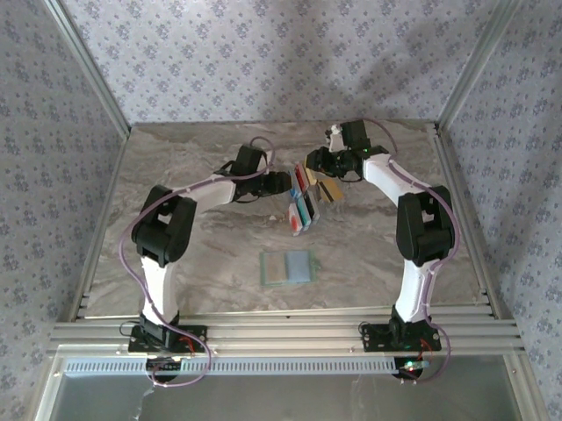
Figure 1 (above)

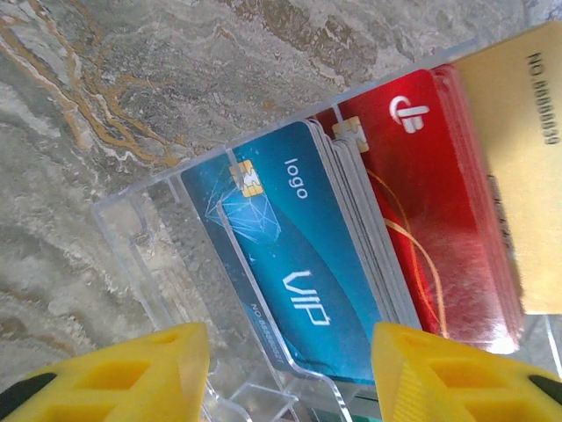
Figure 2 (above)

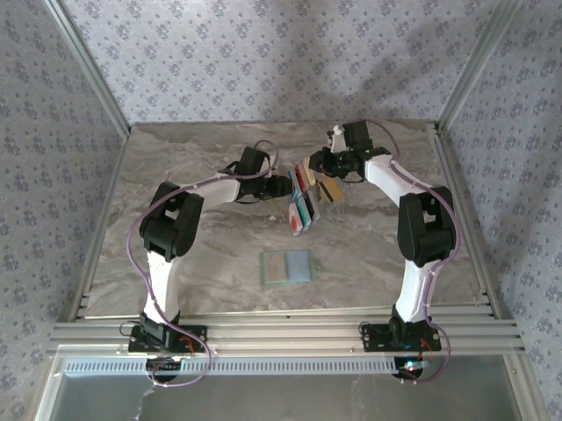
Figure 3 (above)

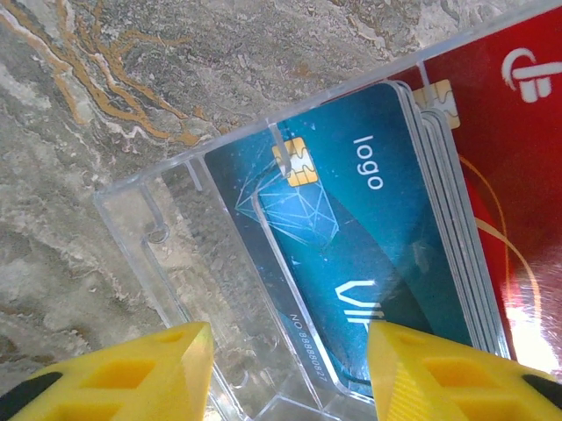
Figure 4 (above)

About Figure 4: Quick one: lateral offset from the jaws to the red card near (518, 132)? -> 1.8 inches right.
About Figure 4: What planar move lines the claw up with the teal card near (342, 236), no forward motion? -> Adjust 0.5 inches right and 1.2 inches up.
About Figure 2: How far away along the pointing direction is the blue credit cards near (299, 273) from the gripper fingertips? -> About 0.9 inches along the axis.
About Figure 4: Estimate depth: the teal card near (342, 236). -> I'd estimate 3.2 inches.
